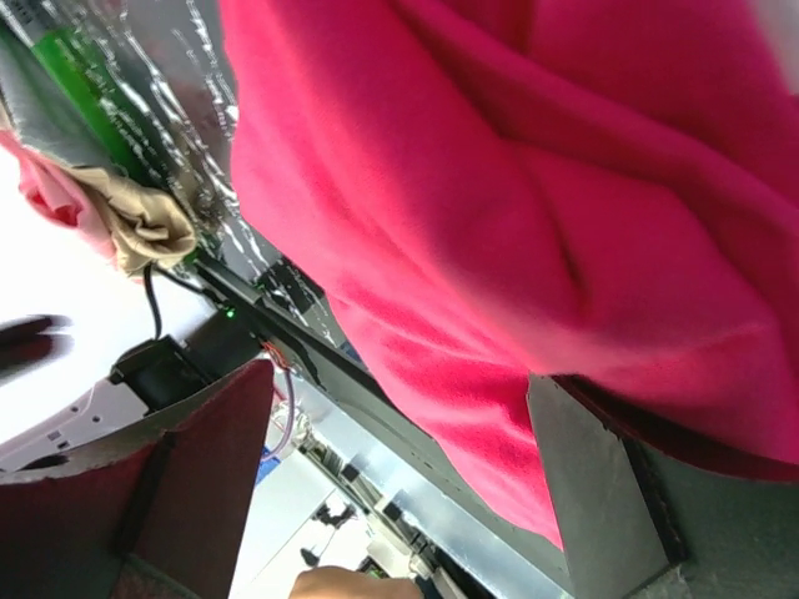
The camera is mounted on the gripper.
Looking down the gripper's axis, the fingertips are behind the tan t-shirt at (150, 231) by 23.5 centimeters.
